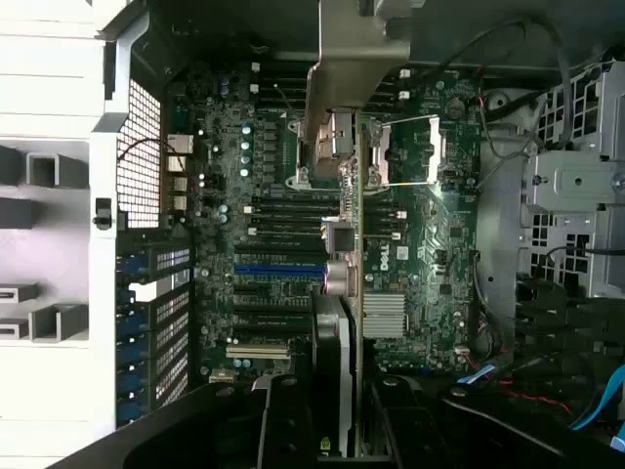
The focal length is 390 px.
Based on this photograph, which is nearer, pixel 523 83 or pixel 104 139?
pixel 104 139

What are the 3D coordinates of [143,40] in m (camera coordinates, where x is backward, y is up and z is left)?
(-0.254, 0.133, 0.112)

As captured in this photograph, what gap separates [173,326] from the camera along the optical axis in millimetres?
332

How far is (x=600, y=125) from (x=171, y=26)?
352 millimetres

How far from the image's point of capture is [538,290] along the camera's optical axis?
33.1 centimetres

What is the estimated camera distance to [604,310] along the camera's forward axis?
319 mm

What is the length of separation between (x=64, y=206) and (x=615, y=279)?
0.520 meters

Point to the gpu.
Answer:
(357, 244)

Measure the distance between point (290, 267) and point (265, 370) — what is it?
0.356 feet

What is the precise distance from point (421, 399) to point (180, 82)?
0.347m

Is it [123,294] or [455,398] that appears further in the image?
[123,294]

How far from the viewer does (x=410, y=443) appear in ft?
0.255

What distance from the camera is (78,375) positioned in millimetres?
408

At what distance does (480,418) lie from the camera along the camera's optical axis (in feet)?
0.301

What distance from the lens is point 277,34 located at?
33.2 cm

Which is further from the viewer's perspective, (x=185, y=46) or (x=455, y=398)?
(x=185, y=46)

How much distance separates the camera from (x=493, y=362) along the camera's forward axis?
0.397 metres

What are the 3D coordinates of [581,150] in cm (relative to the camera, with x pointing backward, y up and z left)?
(-33.1, 7.7, -23.5)
